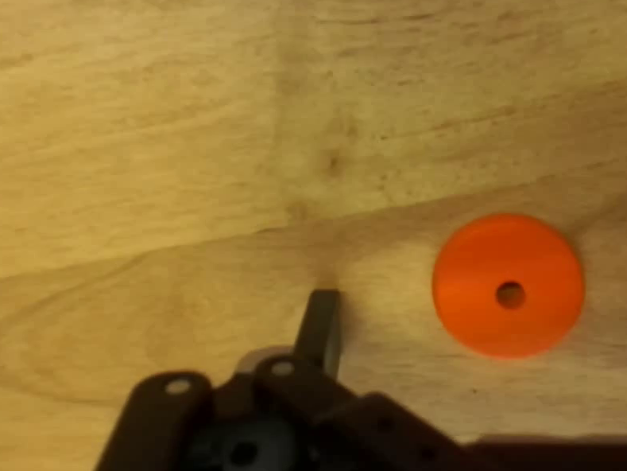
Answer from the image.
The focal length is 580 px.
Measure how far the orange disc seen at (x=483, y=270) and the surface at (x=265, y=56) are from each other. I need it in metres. 0.075 metres
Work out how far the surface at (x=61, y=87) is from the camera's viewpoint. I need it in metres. 0.159 metres
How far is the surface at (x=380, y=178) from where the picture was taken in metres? 0.147 metres
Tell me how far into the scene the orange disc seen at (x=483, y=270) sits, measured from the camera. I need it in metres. 0.136 metres
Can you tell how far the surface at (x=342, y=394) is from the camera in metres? 0.105 metres
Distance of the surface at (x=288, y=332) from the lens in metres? 0.161 metres
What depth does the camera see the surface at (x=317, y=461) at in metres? 0.098 metres
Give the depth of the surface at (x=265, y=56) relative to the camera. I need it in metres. 0.146 metres
